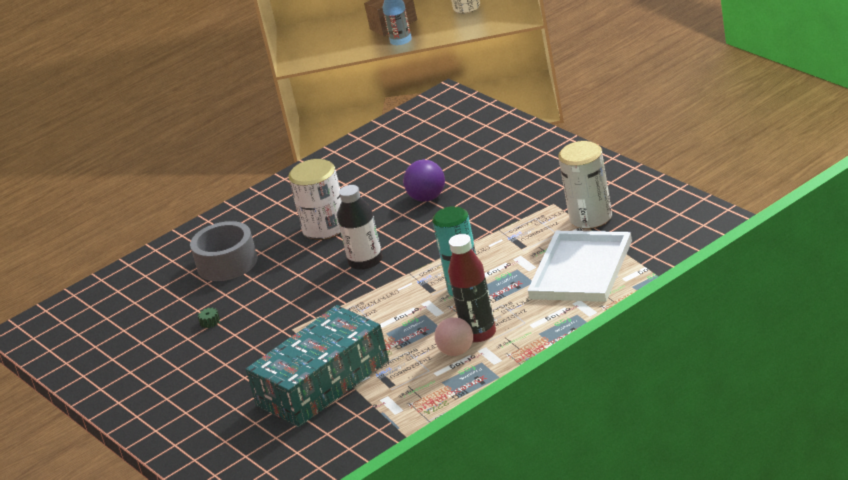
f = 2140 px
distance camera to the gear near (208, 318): 11 ft.
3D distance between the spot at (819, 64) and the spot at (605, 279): 6 ft.
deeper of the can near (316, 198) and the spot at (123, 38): The spot at (123, 38).
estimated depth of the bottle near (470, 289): 10 ft.
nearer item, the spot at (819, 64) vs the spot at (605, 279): The spot at (605, 279).
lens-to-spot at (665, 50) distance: 17 ft.
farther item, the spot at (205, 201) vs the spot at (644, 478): The spot at (205, 201).
